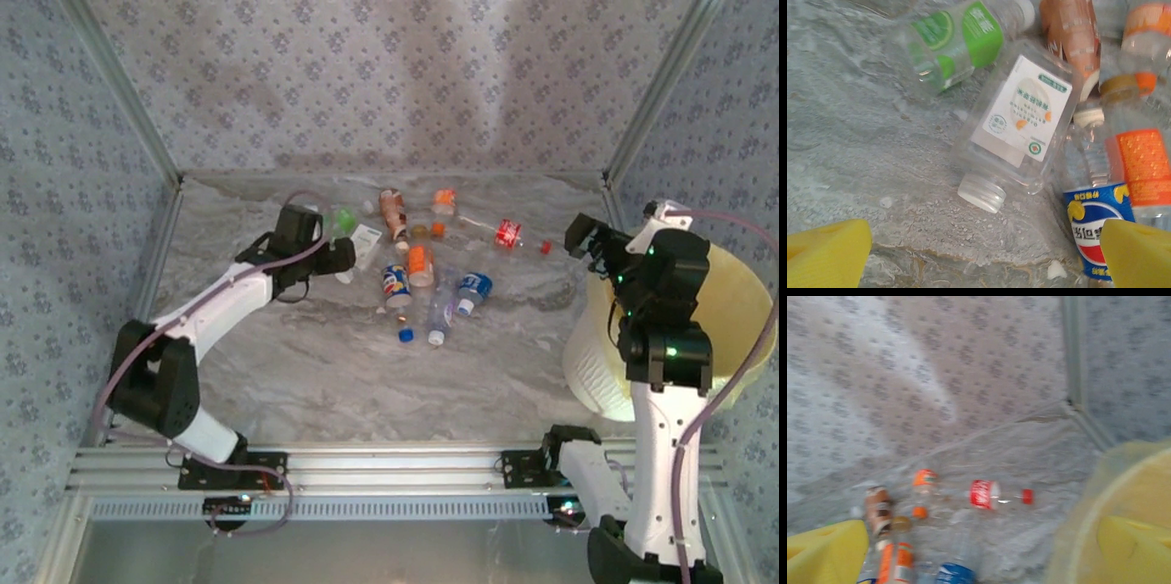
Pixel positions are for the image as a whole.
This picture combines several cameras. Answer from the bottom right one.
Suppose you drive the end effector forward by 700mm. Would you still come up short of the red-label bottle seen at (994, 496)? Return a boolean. false
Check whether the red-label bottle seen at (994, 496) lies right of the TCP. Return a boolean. true
